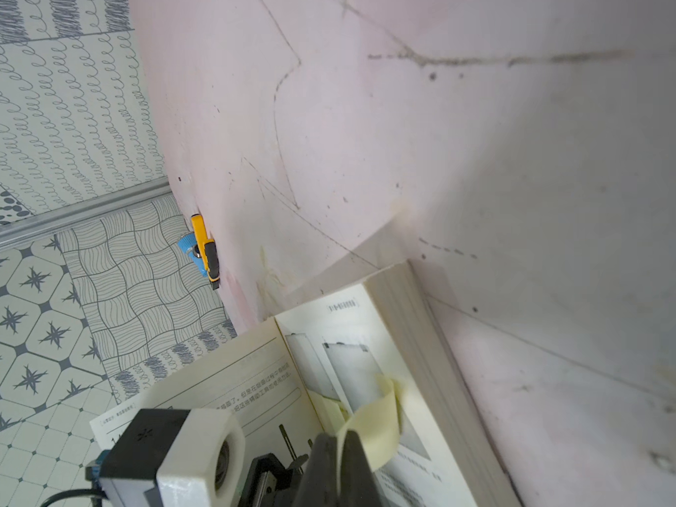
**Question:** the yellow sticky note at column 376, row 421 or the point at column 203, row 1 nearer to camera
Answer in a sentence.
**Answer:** Comparing how far the yellow sticky note at column 376, row 421 and the point at column 203, row 1 are from the camera, the nearer is the yellow sticky note at column 376, row 421.

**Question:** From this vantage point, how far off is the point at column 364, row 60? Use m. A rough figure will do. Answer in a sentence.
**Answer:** The range from the camera to the point at column 364, row 60 is 0.10 metres.

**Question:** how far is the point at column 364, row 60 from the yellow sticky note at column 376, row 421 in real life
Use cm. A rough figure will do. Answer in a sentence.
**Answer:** Between the yellow sticky note at column 376, row 421 and the point at column 364, row 60, the distance is 11 centimetres.

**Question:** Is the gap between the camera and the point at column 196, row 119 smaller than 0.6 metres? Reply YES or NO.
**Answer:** YES

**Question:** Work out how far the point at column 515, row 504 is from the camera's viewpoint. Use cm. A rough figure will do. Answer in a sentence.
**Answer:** The z-distance from the camera to the point at column 515, row 504 is 11 centimetres.

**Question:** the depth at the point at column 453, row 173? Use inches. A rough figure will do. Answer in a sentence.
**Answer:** From the lens, the point at column 453, row 173 is about 3 inches away.

